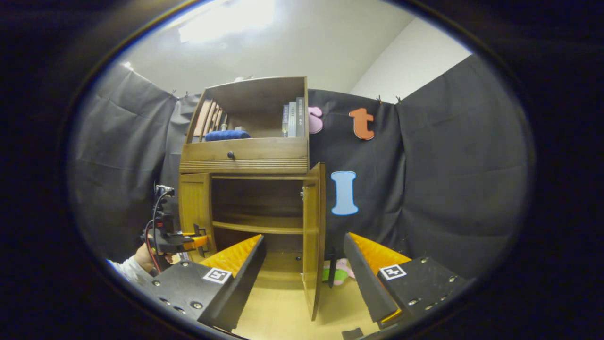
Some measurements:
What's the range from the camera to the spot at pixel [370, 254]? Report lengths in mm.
99

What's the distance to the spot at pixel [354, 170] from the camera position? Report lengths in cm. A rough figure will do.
96

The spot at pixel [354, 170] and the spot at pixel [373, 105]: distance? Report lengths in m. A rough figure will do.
0.69

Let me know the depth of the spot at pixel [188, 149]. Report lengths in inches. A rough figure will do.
20

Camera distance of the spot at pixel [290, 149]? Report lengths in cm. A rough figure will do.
54

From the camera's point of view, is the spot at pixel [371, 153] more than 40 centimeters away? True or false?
true

